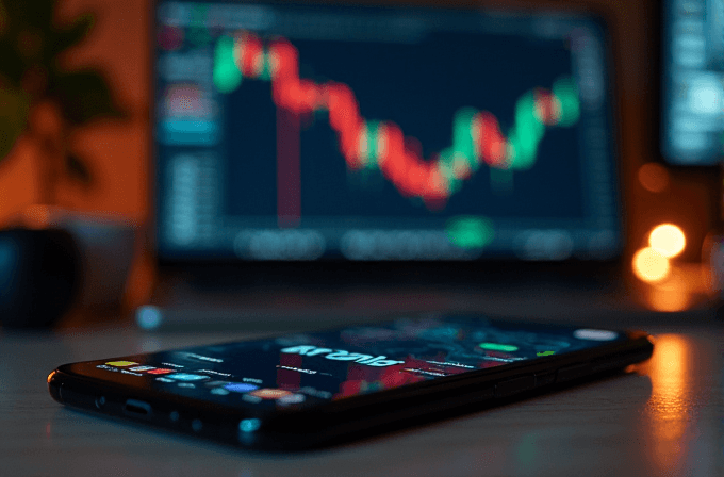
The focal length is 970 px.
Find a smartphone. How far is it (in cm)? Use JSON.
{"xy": [342, 379], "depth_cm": 22.7}
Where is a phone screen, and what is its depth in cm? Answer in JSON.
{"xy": [343, 359], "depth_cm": 25.3}
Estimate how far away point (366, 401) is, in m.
0.210
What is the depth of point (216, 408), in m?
0.205
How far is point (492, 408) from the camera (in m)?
0.238
